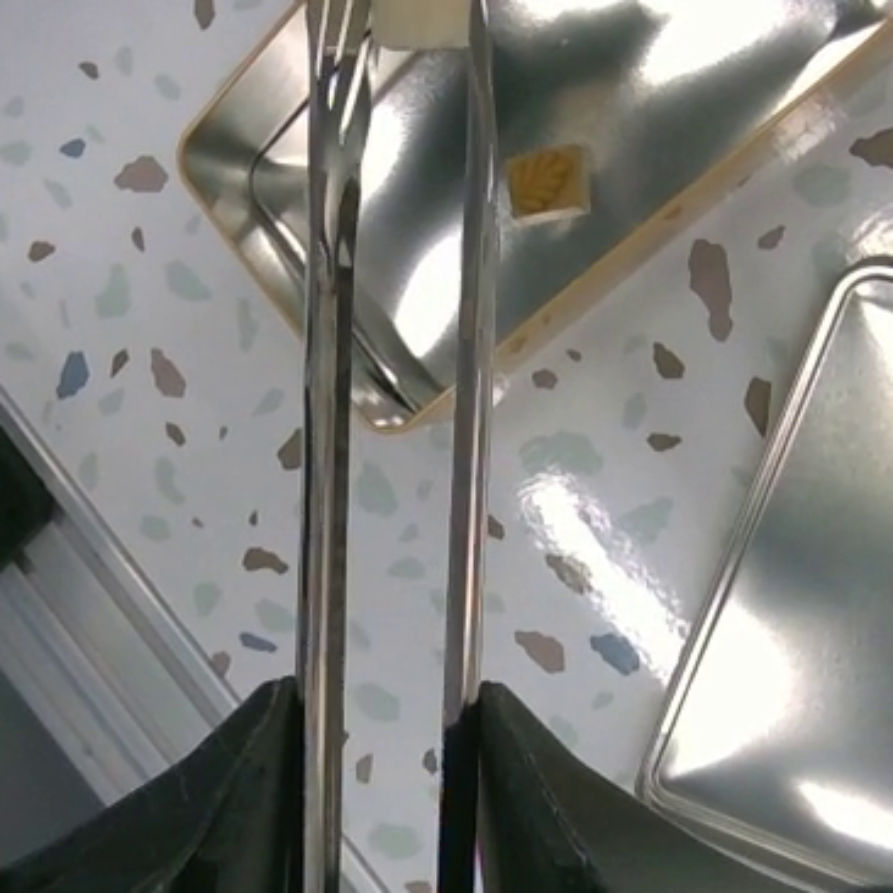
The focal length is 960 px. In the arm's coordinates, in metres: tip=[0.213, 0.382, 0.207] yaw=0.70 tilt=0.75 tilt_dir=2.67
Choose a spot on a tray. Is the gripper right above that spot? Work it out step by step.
Tray: at (633, 91)
Where the gripper would land: (583, 534)
Gap right in the image ~ 0.012 m
Gap up in the image ~ 0.137 m
Image right, in the arm's axes = (cos(yaw), sin(yaw)) = (cos(0.70), sin(0.70)) = (0.765, 0.644)
Image up, in the arm's axes = (-sin(yaw), cos(yaw)) = (-0.644, 0.765)
Move = gap right * image right + gap up * image up = 0.012 * (0.765, 0.644) + 0.137 * (-0.644, 0.765) = (-0.079, 0.113) m
Goal = tip + move = (0.213, 0.382) + (-0.079, 0.113) = (0.134, 0.495) m
Length of the move = sqrt((-0.079)**2 + 0.113**2) = 0.138 m
Lined up (within 0.02 m)? 0.138 >= 0.02, so no
